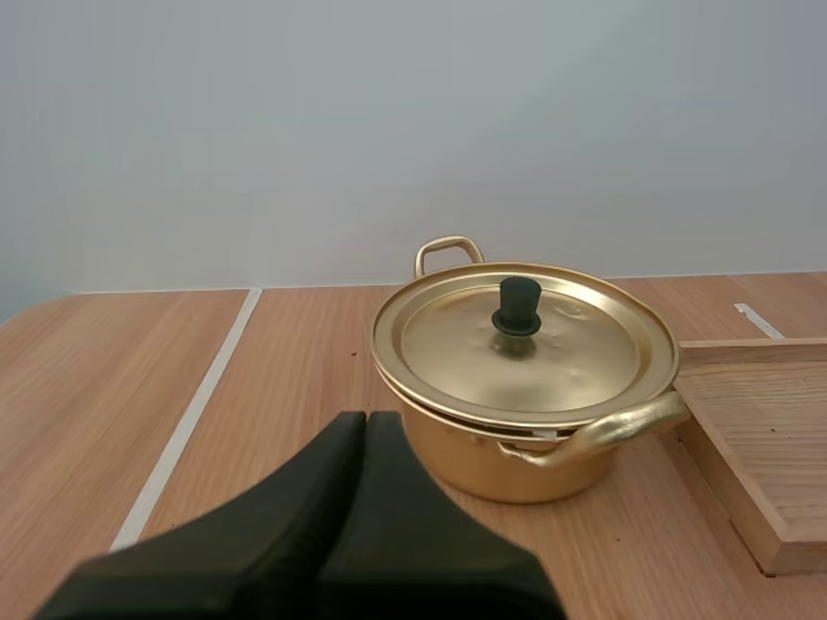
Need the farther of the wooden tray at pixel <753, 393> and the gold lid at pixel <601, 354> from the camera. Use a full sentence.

For the wooden tray at pixel <753, 393> versus the gold lid at pixel <601, 354>, the deeper object is the wooden tray.

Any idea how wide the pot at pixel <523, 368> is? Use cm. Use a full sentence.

The physical width of the pot at pixel <523, 368> comes out to 15.7cm.

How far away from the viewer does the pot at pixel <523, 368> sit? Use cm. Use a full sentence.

The image puts the pot at pixel <523, 368> at a depth of 25.5cm.

